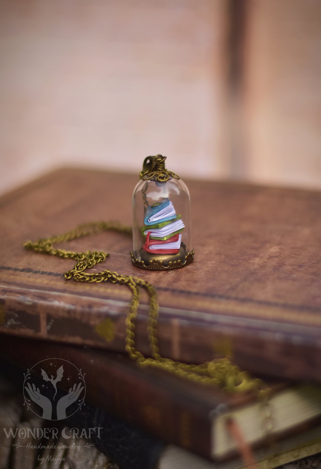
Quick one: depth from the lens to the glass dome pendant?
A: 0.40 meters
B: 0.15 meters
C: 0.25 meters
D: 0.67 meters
C: 0.25 meters
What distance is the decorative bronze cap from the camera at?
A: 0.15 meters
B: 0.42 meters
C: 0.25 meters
C: 0.25 meters
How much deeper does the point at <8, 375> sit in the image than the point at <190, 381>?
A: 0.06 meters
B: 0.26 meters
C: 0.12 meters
A: 0.06 meters
